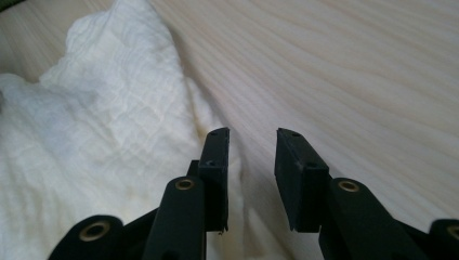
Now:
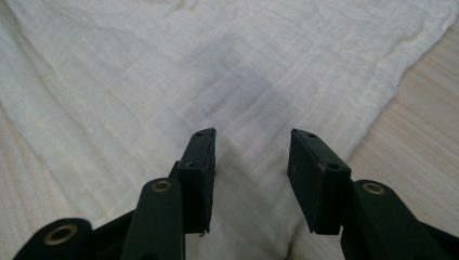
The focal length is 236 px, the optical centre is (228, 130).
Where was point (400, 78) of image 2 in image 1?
out of view
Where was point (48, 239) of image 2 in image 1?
on the gripper
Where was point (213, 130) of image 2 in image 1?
on the gripper
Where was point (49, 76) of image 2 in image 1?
out of view
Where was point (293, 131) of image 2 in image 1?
on the gripper
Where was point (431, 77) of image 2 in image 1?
out of view
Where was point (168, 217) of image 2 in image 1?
on the gripper
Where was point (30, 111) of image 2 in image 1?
out of view
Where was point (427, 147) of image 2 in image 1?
out of view
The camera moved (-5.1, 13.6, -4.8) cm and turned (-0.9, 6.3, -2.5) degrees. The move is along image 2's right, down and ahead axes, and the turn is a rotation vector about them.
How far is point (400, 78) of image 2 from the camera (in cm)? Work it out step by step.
In image 1: out of view, so can't triangulate
Depth by eye ~ 13.4 cm
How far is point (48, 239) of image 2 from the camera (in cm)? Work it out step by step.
In image 1: it moves with the camera, so can't triangulate
Depth by eye ~ 5.3 cm
